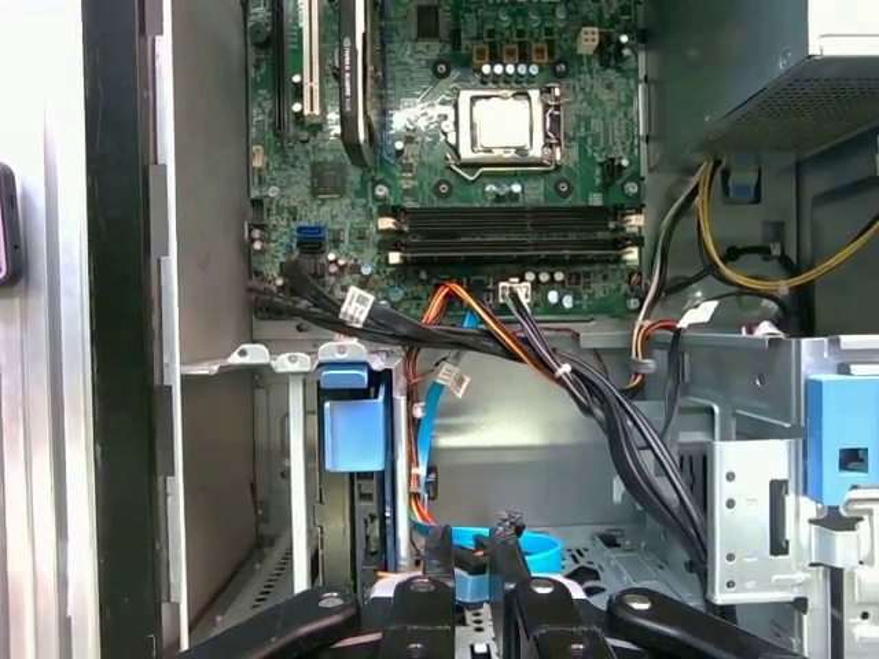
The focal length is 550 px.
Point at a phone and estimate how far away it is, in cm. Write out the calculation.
Position in the image: (10, 229)
Opposite edges: (11, 170), (11, 283)
Span in the image = 283 - 170 = 113 px
Physical span: about 7.2 cm
Depth = focal length * physical span / span in the image = 550 * 7.2 / 113 = 35.0 cm
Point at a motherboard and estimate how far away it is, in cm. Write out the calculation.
Position in the image: (441, 140)
Opposite edges: (252, 159), (639, 159)
Span in the image = 639 - 252 = 387 px
Physical span: about 24.2 cm
Depth = focal length * physical span / span in the image = 550 * 24.2 / 387 = 34.4 cm
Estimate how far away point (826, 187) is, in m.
0.33
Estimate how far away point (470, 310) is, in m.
0.30
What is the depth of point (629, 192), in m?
0.34
